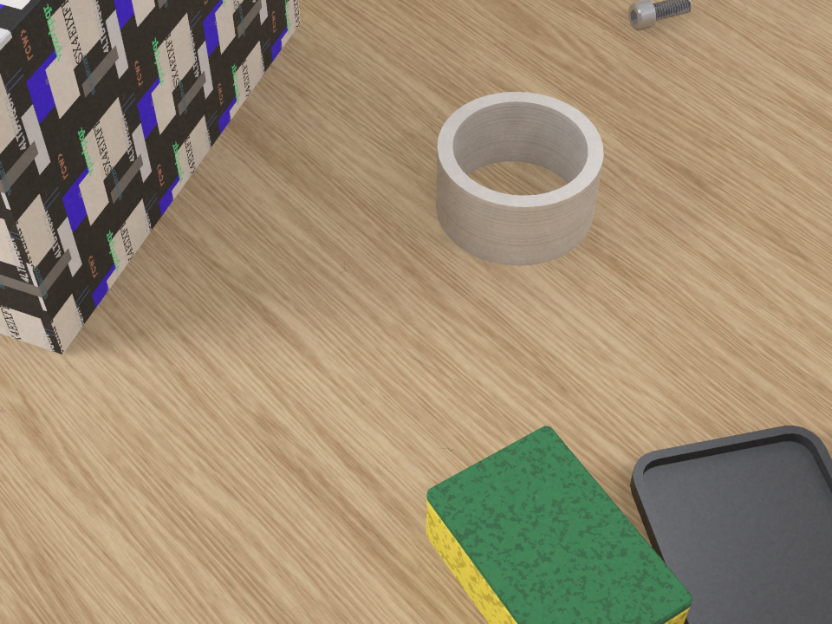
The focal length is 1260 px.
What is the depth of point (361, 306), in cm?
69.4
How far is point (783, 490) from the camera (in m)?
0.617
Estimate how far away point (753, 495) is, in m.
0.615
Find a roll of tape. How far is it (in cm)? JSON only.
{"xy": [517, 140], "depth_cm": 75.2}
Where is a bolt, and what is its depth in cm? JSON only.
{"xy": [655, 12], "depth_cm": 83.4}
